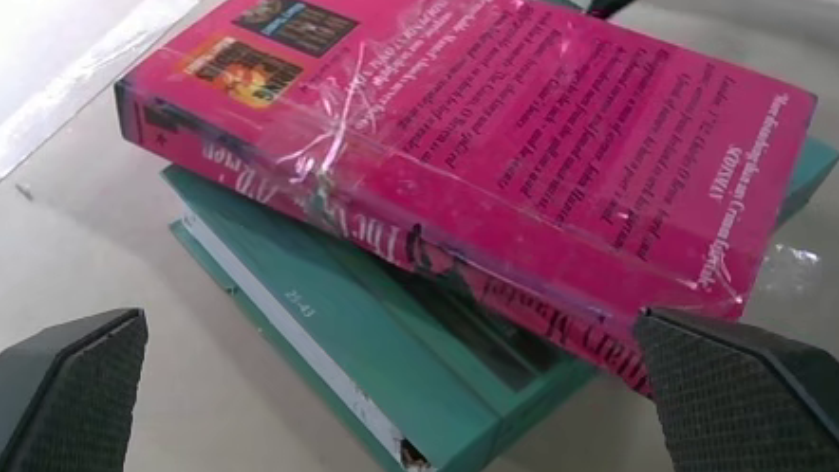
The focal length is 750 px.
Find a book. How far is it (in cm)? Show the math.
Position in the image: (469, 114)
Edges: (172, 38), (763, 251)
Span in the image = √((763 - 172)² + (251 - 38)²) = 628 px
Physical span ≈ 23.0 cm
Depth = focal length · physical span / span in the image = 750 · 23.0 / 628 = 27.5 cm
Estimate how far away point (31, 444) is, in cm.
6.7
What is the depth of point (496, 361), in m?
0.237
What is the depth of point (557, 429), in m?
0.257
